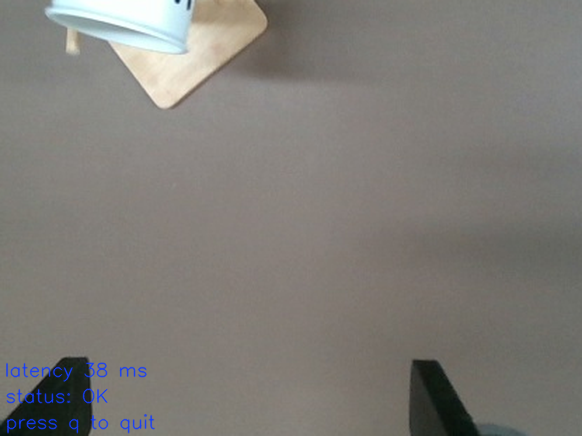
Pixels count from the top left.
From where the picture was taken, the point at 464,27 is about 569 millimetres away.
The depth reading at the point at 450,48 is 575 millimetres.
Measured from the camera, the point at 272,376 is 680 millimetres away.
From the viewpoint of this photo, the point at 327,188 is 623 millimetres away.
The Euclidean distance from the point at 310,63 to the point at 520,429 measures 490 millimetres.
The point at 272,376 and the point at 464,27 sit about 462 millimetres from each other.
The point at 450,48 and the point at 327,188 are 203 millimetres apart.
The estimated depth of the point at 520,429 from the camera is 652 millimetres.
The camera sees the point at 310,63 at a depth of 597 millimetres.
